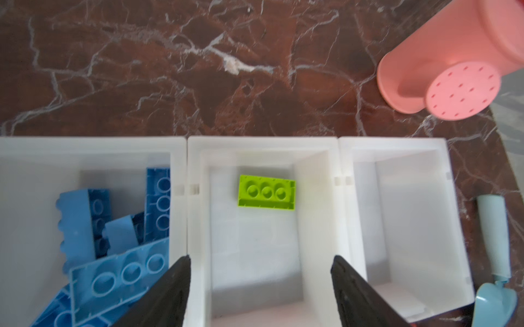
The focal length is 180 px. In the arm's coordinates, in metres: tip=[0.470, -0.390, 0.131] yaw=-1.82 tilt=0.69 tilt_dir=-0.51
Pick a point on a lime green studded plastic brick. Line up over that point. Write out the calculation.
Lime green studded plastic brick: pixel (262, 192)
Where the gripper would land: (238, 233)
Offset right in the picture ≈ 0.024 m
Offset up in the picture ≈ 0.041 m
Picture right, in the arm's axes = (cos(yaw), sin(yaw)) = (cos(-1.82), sin(-1.82)) = (-0.247, -0.969)
Picture up, in the arm's axes = (-sin(yaw), cos(yaw)) = (0.969, -0.247)
Move = offset right * picture right + offset up * picture up = 0.024 * (-0.247, -0.969) + 0.041 * (0.969, -0.247) = (0.034, -0.033) m
New position = tip + move = (0.470, -0.390) + (0.034, -0.033) = (0.504, -0.423) m
Distance to move = sqrt(0.034^2 + (-0.033)^2) = 0.047 m
Lined up to begin with (within 0.02 m)? 0.047 >= 0.02, so no
